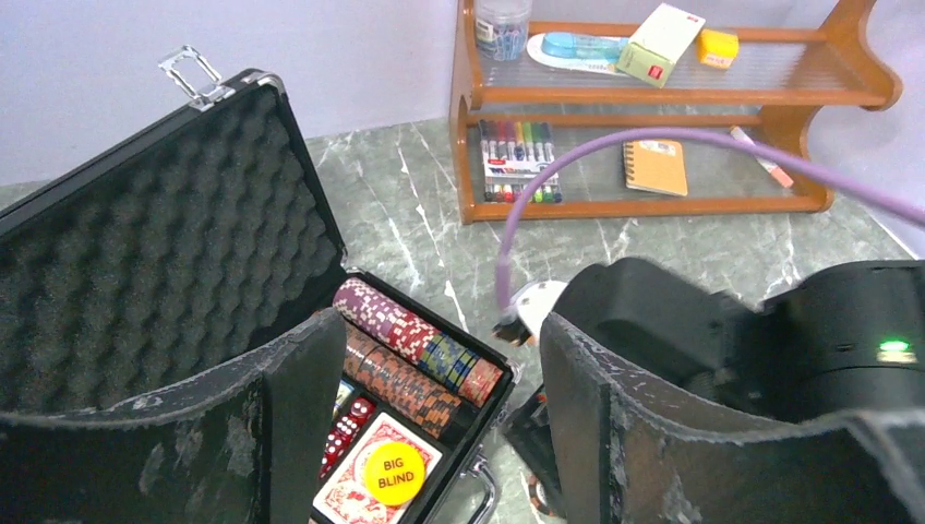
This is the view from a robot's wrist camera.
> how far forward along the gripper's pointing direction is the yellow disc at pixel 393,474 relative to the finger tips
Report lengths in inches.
Something like 1.1 inches.
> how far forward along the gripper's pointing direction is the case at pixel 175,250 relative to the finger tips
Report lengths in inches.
Something like 5.4 inches.
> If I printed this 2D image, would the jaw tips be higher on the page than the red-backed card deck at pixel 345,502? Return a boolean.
True.
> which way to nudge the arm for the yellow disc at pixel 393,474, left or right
It's left for the yellow disc at pixel 393,474.
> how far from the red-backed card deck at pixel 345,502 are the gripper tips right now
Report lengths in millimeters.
About 294 millimeters.
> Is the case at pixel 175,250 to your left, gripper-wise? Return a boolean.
true
